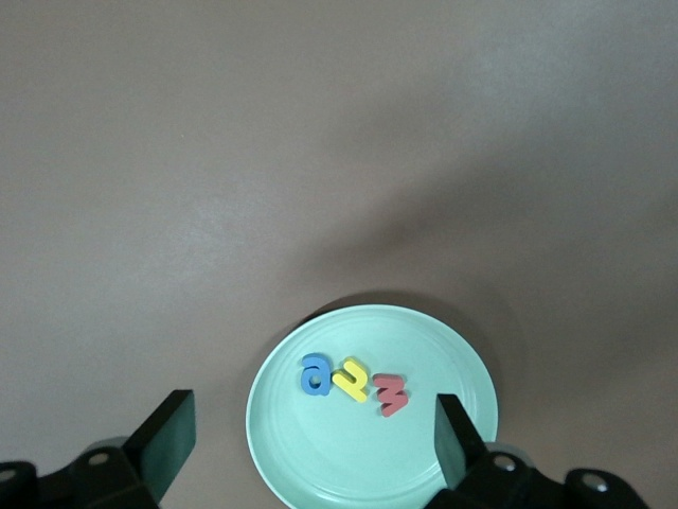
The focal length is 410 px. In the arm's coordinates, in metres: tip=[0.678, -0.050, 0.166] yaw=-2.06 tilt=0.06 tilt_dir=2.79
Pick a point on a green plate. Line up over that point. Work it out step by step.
Green plate: pixel (328, 451)
Spot straight below the gripper: (326, 314)
Gap right in the picture ≈ -0.003 m
Gap up in the picture ≈ -0.129 m
Picture right, in the arm's axes = (cos(yaw), sin(yaw)) = (cos(-2.06), sin(-2.06)) = (-0.470, -0.883)
Picture up, in the arm's axes = (-sin(yaw), cos(yaw)) = (0.883, -0.470)
Move = gap right × picture right + gap up × picture up = -0.003 × (-0.470, -0.883) + (-0.129) × (0.883, -0.470) = (-0.112, 0.063) m
Target = tip + move = (0.678, -0.050) + (-0.112, 0.063) = (0.566, 0.013) m
Distance to move = √((-0.112)² + 0.063²) = 0.129 m
Lined up already (within 0.02 m)? 0.129 ≥ 0.02, so no
